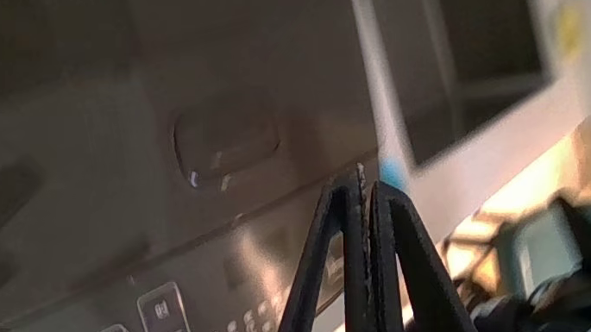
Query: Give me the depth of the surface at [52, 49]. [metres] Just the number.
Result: 0.237
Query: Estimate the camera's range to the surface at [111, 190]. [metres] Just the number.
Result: 0.249
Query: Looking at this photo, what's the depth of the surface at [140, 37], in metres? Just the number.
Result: 0.261
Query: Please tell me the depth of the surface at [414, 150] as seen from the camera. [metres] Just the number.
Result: 0.782
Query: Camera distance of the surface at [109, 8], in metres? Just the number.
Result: 0.253
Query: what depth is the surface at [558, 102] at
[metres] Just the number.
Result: 1.086
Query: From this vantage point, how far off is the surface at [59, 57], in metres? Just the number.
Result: 0.238
